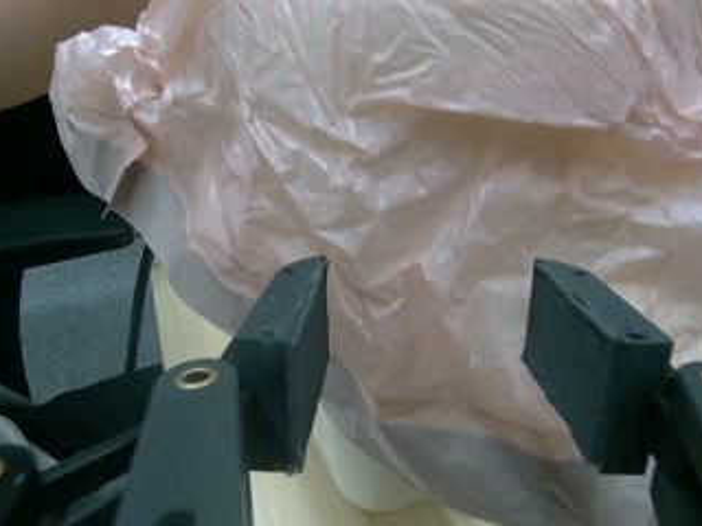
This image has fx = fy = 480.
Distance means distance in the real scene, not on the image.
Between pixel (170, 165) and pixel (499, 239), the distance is 0.113 m.
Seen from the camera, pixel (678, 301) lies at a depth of 0.141 m.
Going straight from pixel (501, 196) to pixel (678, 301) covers 0.068 m.
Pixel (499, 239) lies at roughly 0.133 m from the camera.
